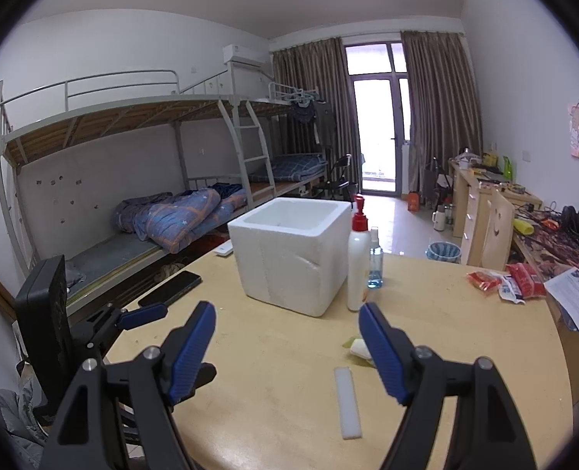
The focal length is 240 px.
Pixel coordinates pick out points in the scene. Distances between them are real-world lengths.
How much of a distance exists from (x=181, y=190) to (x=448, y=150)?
11.900 ft

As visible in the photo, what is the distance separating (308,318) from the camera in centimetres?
39.8

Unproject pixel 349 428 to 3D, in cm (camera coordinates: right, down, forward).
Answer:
(7.1, 22.6, 20.1)

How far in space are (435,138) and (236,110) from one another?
8.794 ft

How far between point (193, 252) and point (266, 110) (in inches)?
80.87

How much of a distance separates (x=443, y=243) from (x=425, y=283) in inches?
53.18

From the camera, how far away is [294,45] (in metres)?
3.147

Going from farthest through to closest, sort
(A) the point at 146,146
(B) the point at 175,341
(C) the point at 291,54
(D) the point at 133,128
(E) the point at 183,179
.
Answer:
1. (C) the point at 291,54
2. (E) the point at 183,179
3. (A) the point at 146,146
4. (D) the point at 133,128
5. (B) the point at 175,341

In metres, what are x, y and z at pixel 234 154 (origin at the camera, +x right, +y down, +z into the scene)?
(-0.795, -1.191, 3.270)

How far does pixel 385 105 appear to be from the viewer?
308.1 cm

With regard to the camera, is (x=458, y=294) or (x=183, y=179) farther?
(x=183, y=179)

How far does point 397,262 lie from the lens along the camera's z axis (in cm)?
52.6

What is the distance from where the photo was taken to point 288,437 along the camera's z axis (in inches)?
7.91

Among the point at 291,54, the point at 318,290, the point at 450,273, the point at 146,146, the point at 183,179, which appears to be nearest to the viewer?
the point at 318,290

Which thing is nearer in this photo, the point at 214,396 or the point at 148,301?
the point at 214,396

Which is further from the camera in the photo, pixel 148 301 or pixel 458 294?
pixel 148 301

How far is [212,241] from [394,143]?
3.034m

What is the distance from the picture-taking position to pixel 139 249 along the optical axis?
4.716ft

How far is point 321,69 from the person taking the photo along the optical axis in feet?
10.294

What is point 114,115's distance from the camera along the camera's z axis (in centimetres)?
118.5

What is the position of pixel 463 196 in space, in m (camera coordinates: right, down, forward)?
(1.757, -0.404, 1.894)

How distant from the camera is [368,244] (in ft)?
1.174

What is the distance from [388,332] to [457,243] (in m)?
2.518
